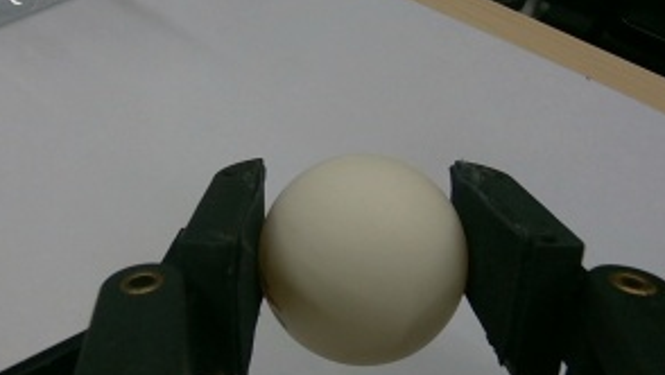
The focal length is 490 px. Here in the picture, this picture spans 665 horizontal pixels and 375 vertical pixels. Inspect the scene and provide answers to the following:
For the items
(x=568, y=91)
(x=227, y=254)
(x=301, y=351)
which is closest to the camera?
(x=227, y=254)

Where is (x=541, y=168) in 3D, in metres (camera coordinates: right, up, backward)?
(0.123, 0.012, -0.293)

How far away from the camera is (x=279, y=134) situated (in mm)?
284

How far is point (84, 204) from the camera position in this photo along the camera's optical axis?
23.7 cm

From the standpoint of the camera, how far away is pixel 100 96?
28.5cm

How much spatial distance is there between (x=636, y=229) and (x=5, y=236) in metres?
0.320

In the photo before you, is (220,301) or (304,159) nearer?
(220,301)

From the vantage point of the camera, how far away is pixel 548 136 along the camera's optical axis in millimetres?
310

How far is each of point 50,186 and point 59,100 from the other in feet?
0.215

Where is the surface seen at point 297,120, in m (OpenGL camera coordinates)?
(-0.021, 0.040, -0.292)

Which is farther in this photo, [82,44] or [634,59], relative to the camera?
[634,59]

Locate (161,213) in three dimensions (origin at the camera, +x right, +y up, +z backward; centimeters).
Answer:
(-8.4, -1.3, -24.0)

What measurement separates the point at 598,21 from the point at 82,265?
1079 millimetres

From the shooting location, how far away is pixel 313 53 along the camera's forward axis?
1.105 ft

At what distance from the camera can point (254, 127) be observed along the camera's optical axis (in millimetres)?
285

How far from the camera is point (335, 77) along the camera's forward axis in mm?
322

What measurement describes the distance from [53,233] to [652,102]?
417mm

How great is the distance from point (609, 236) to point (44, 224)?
287mm

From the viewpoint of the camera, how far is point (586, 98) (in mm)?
339

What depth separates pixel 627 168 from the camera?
302 mm

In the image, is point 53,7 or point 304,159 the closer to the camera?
point 304,159

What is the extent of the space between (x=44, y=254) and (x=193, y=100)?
0.120m

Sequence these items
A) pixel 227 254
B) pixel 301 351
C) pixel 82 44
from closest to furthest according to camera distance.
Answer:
pixel 227 254 → pixel 301 351 → pixel 82 44
